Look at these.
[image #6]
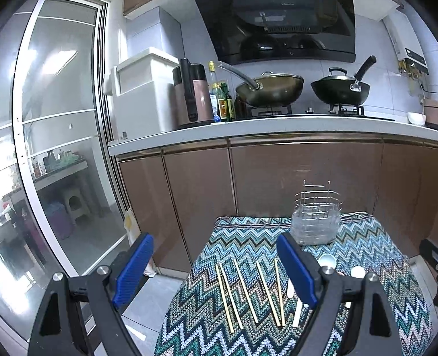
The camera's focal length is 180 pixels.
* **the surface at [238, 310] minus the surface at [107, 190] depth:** -0.64 m
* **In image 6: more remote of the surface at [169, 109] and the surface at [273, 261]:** The surface at [169, 109]
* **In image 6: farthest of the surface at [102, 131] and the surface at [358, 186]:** The surface at [102, 131]
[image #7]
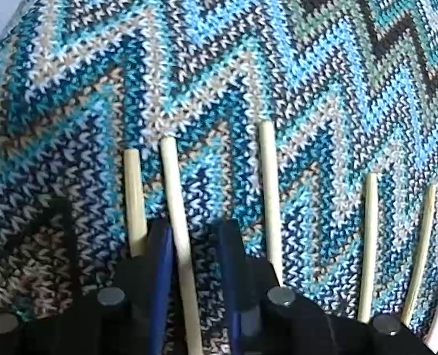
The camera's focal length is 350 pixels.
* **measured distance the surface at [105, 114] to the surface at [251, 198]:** 0.06 m
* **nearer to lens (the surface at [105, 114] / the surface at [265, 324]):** The surface at [265, 324]
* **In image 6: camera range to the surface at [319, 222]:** 0.39 m
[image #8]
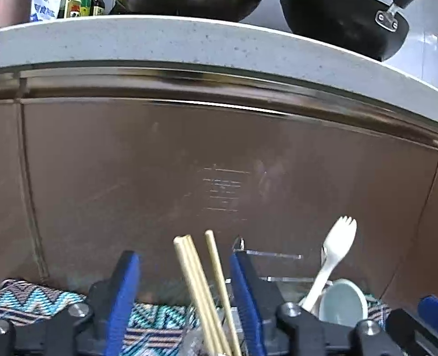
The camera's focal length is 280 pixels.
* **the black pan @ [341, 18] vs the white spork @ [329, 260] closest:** The white spork
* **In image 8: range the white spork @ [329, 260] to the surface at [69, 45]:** 0.30 m
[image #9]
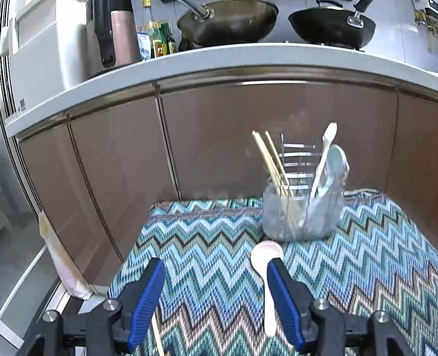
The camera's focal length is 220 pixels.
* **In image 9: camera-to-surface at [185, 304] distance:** 0.27 m
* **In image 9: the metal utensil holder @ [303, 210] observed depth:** 0.33 m
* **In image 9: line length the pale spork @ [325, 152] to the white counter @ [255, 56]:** 0.22 m
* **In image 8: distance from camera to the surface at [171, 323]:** 0.31 m
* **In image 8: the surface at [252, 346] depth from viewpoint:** 0.08 m
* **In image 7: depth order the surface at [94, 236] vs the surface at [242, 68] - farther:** The surface at [242, 68]
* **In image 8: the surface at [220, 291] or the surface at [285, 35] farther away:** The surface at [285, 35]
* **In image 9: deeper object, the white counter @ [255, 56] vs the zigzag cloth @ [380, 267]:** The white counter
